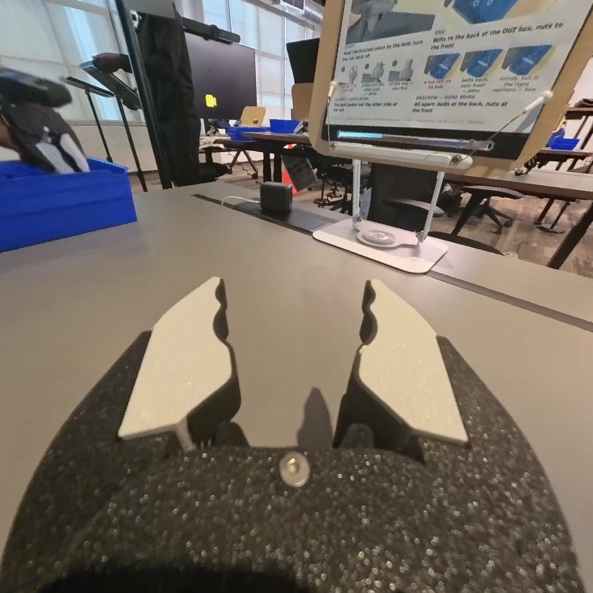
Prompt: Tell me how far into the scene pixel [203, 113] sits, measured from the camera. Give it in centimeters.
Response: 386.5cm, roughly.

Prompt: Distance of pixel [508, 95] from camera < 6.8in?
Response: No.

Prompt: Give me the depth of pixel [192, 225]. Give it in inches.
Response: About 20.6in.

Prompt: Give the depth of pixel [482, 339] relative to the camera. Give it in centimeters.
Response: About 27.6cm from the camera.

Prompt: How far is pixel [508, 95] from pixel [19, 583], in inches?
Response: Approximately 18.2in.

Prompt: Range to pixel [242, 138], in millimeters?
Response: Looks like 2326mm.

